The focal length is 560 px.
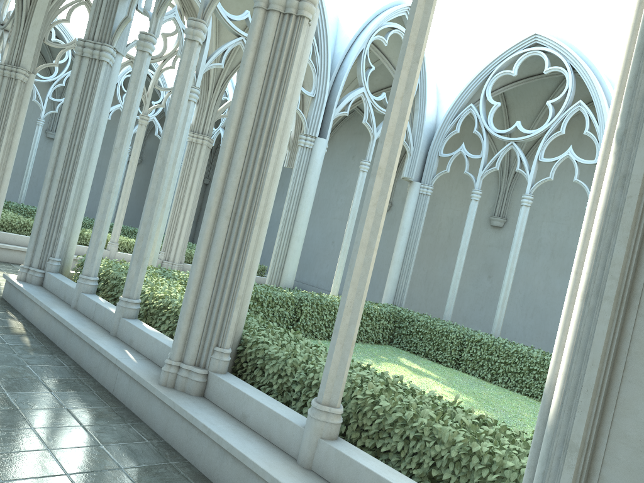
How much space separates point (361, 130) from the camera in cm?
2217

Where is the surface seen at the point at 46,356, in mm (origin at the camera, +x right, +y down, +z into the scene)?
(-3031, 1261, 6129)

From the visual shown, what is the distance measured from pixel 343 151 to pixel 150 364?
18048 mm

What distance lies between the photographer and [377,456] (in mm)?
4163

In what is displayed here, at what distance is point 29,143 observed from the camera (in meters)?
23.7

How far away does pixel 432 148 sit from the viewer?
1416 cm

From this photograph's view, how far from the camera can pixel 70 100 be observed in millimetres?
8332

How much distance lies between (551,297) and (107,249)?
1196cm

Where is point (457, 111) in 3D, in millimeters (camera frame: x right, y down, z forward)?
(3382, -3256, 13917)

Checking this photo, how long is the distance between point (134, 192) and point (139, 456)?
964 inches

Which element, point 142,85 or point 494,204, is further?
point 494,204

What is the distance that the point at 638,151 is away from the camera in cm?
247

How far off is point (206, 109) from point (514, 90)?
865 centimetres

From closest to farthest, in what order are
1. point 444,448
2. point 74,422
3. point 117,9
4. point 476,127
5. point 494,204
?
point 444,448 → point 74,422 → point 117,9 → point 476,127 → point 494,204

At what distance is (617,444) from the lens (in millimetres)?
2391

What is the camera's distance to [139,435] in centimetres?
462

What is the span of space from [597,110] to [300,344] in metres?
9.16

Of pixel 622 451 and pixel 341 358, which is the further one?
pixel 341 358

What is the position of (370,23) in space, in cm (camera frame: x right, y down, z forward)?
(107, -478, 1224)

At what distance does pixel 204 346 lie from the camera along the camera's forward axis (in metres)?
4.95

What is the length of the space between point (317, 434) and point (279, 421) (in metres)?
0.42

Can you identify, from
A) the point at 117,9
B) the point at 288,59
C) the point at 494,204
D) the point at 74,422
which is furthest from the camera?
the point at 494,204
